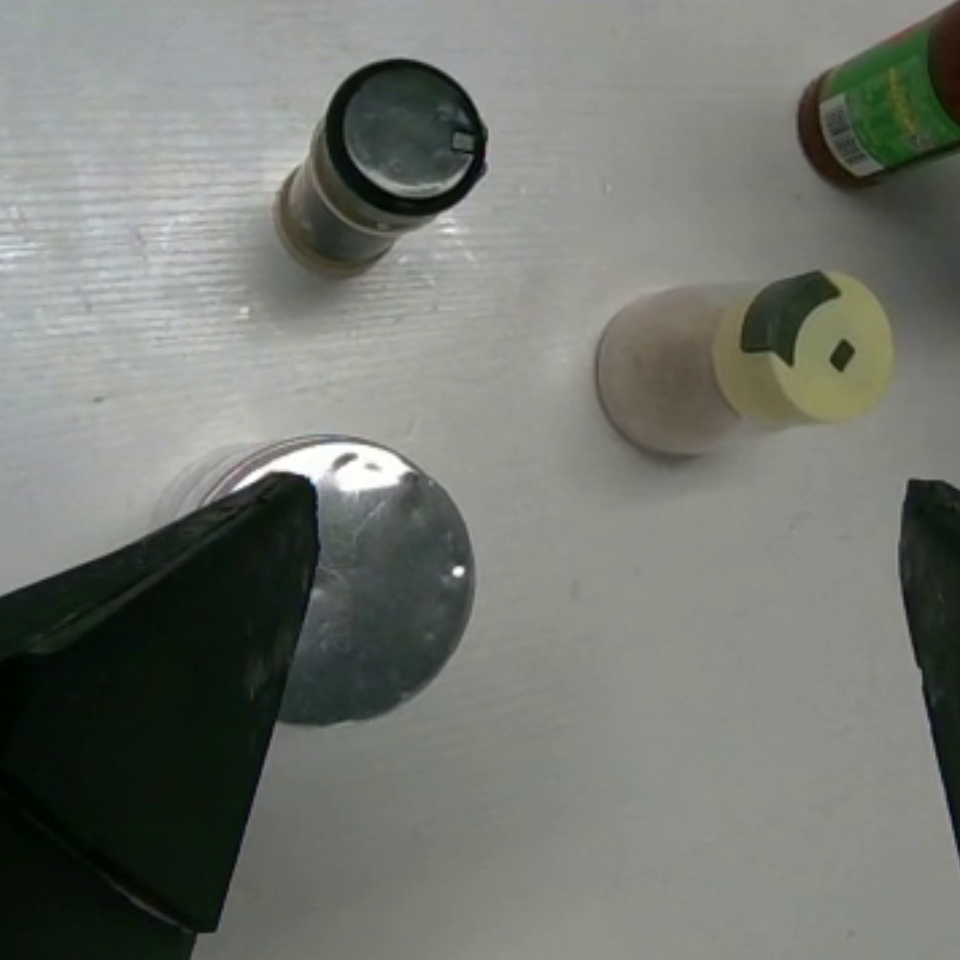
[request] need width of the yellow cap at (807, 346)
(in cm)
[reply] Around 5.6 cm, I'd say.
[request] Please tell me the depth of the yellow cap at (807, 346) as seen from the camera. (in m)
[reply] Estimated at 0.317 m.
